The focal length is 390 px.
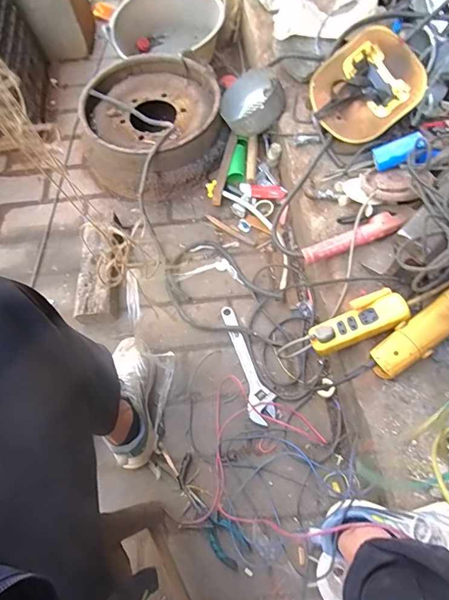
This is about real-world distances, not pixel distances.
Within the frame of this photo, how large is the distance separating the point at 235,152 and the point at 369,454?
86.9 cm

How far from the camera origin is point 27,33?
1332 millimetres

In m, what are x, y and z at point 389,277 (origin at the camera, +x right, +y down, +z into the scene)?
(0.332, -0.046, 0.773)

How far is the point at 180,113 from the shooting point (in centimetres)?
115.5

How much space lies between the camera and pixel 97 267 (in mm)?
986

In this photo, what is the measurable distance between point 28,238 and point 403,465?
1100mm

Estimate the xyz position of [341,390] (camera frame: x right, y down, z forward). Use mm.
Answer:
(262, 203, 860)

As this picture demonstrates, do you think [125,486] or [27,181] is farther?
[27,181]

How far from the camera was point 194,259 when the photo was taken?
105.5cm

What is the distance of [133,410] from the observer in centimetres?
77.4

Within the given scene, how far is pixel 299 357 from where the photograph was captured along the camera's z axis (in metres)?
0.904

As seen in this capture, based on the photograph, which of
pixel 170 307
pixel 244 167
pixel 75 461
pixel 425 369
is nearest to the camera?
pixel 75 461

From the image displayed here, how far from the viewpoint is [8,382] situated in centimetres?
43.1

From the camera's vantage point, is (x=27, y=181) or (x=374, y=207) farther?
(x=27, y=181)

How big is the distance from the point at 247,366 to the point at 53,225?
0.707m

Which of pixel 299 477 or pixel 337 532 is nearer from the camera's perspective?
pixel 337 532

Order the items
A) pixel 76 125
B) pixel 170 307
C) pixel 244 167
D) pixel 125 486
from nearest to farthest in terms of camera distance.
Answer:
pixel 125 486
pixel 170 307
pixel 244 167
pixel 76 125

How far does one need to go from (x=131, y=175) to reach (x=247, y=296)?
469mm

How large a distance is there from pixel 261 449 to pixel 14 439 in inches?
21.02

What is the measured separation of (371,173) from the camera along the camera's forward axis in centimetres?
88.2

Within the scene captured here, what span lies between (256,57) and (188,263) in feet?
2.401

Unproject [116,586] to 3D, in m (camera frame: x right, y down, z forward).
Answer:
(-0.119, 0.313, 0.423)

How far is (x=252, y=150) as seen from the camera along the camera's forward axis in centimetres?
113.2
